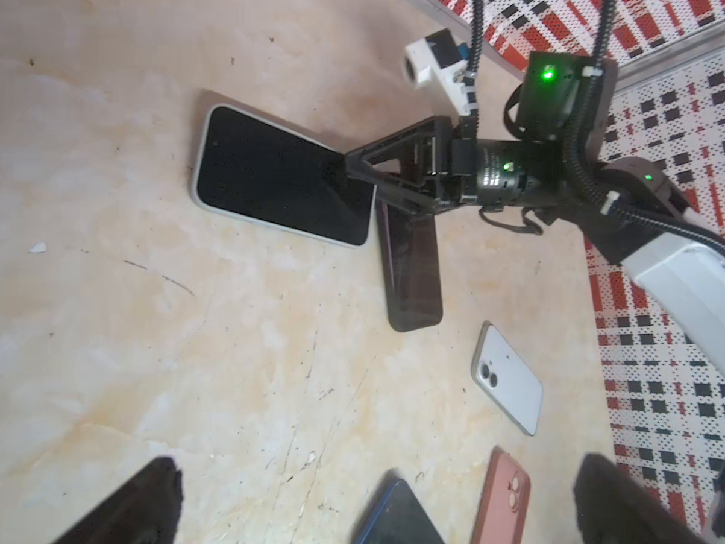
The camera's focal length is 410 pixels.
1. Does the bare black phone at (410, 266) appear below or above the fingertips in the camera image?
Above.
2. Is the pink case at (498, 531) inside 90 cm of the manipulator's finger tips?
Yes.
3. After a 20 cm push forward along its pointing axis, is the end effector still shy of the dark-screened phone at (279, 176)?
Yes.
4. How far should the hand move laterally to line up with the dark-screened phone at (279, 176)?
7.5 cm to the left.
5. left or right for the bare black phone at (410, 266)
Right.
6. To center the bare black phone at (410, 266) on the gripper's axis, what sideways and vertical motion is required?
3.7 cm to the right, 11.2 cm down.
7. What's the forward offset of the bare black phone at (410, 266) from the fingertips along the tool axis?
Around 29.8 cm.
